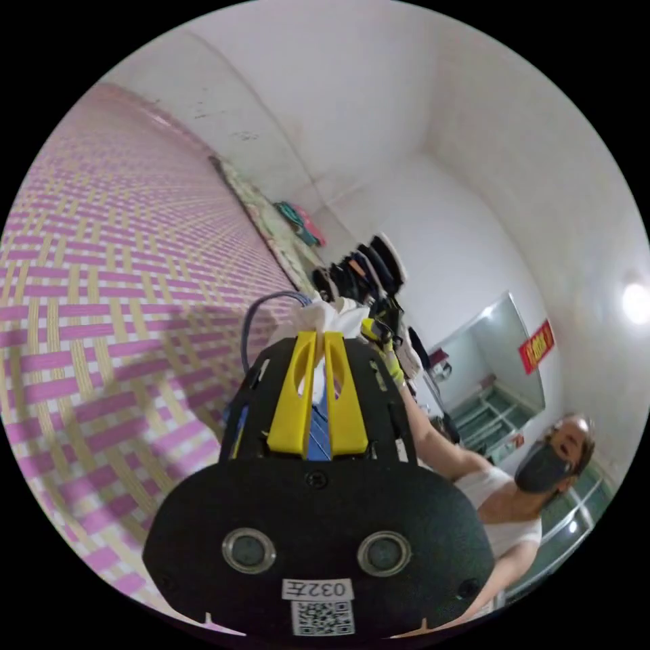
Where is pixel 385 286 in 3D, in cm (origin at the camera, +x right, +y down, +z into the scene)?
(31.8, -25.4, 101.1)

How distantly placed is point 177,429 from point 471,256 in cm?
281.7

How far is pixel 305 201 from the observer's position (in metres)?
1.95

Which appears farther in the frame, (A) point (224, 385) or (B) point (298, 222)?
(B) point (298, 222)

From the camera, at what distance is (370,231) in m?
2.11

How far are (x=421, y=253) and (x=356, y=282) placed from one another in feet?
5.11

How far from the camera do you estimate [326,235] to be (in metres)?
2.23

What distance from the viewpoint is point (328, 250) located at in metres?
2.26

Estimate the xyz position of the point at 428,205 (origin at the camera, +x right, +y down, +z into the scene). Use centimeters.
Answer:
(127.1, -159.3, 189.4)

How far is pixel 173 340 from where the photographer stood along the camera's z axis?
0.774 ft

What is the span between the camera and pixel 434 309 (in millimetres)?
2098

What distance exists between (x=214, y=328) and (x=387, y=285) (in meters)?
0.91

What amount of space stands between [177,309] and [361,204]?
2494 millimetres

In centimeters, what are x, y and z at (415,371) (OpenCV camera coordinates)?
(43.5, 19.6, 88.2)

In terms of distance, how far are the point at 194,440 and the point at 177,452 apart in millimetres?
31

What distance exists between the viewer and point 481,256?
1.84 m

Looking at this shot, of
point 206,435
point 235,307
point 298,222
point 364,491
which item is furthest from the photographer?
point 298,222

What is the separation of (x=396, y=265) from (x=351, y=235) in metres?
1.42

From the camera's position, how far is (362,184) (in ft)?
6.66

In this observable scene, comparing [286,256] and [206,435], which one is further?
[286,256]

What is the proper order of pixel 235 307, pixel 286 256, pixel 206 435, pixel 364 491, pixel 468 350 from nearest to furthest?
pixel 364 491
pixel 206 435
pixel 235 307
pixel 286 256
pixel 468 350

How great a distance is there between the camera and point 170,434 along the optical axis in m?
0.16
